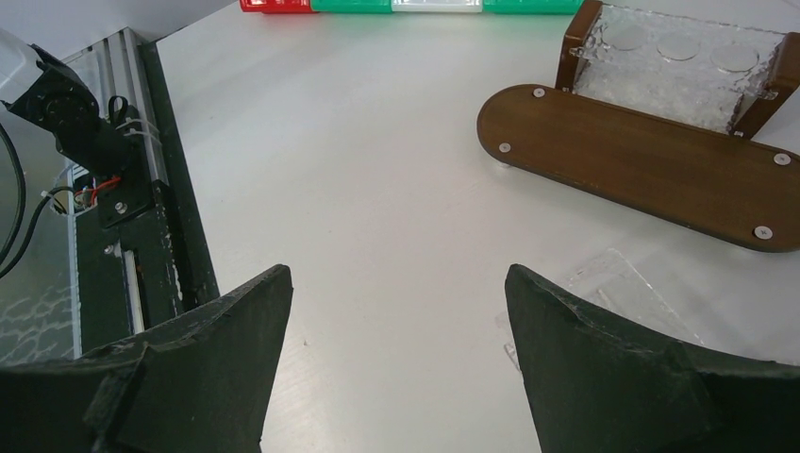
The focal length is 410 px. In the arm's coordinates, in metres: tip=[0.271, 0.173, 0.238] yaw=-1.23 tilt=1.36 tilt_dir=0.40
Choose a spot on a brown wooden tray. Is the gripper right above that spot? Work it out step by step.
Brown wooden tray: pixel (692, 175)
Going straight down, the gripper lands at: (460, 361)
Offset right in the picture: about 0.215 m
Offset up in the picture: about 0.148 m
Picture right, in the arm's axes = (cos(yaw), sin(yaw)) = (cos(-1.23), sin(-1.23)) = (0.334, -0.942)
Picture up, in the arm's axes = (-sin(yaw), cos(yaw)) = (0.942, 0.334)
Move = offset right * picture right + offset up * picture up = 0.215 * (0.334, -0.942) + 0.148 * (0.942, 0.334) = (0.211, -0.153) m
Target = tip + move = (0.271, 0.173) + (0.211, -0.153) = (0.482, 0.020) m
Distance to move = sqrt(0.211^2 + (-0.153)^2) = 0.261 m
Lined up (within 0.02 m)? 0.261 >= 0.02, so no
